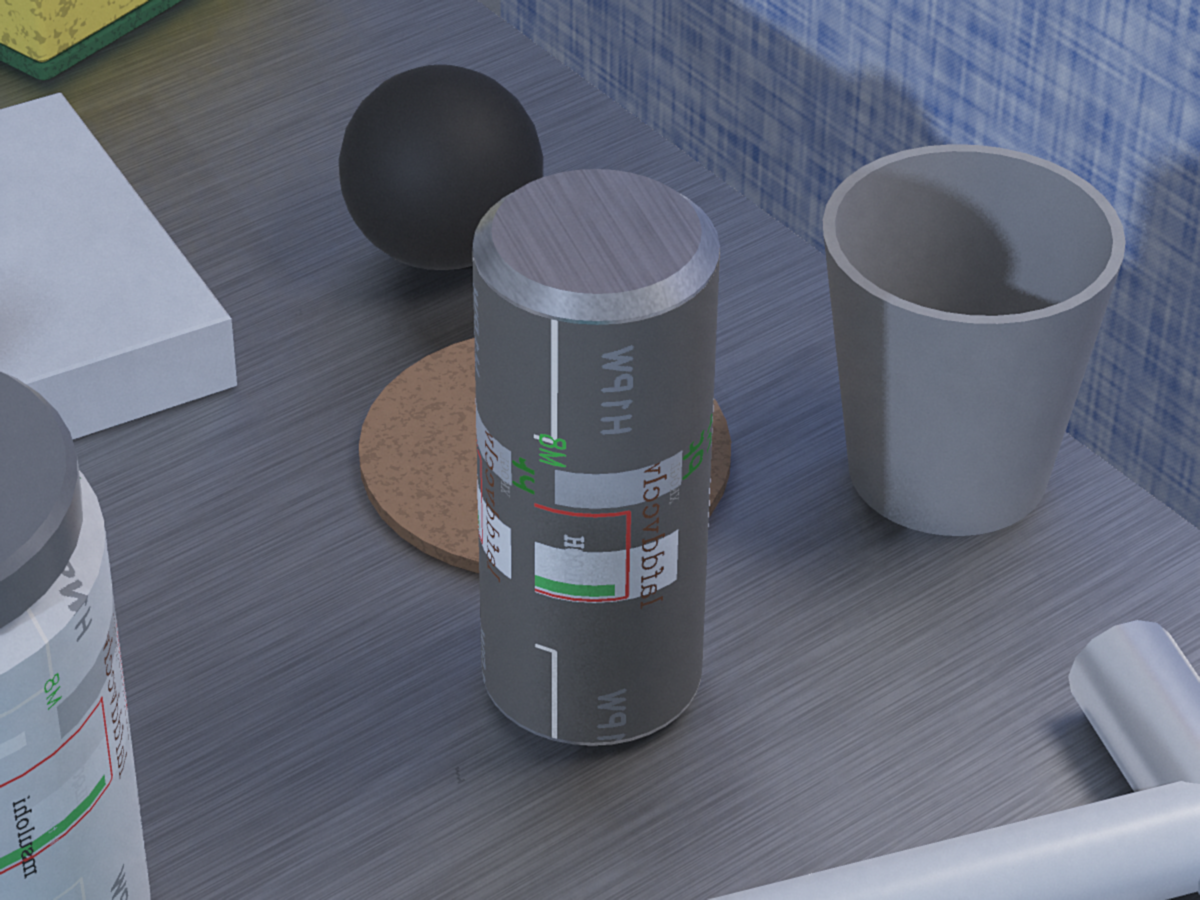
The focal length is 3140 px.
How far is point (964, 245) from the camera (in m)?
0.81
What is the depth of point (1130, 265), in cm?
106.6
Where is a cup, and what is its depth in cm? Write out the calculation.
Position in the image: (953, 380)
Edge pixels: (881, 513), (1002, 148)
Span in pixels = sqrt((1002 - 881)**2 + (513 - 148)**2) = 385 px
Real span ~ 9.7 cm
Depth = focal length * real span / span in pixels = 3140 * 9.7 / 385 = 79.1 cm
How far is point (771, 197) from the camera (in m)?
1.23
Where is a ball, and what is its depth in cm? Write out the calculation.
Position in the image: (434, 162)
Edge pixels: (370, 241), (497, 82)
Span in pixels = sqrt((497 - 370)**2 + (241 - 82)**2) = 203 px
Real span ~ 5.5 cm
Depth = focal length * real span / span in pixels = 3140 * 5.5 / 203 = 85.1 cm
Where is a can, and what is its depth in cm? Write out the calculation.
Position in the image: (594, 451)
Edge pixels: (477, 457), (710, 457)
Span in pixels = 710 - 477 = 233 px
Real span ~ 5.2 cm
Depth = focal length * real span / span in pixels = 3140 * 5.2 / 233 = 70.1 cm
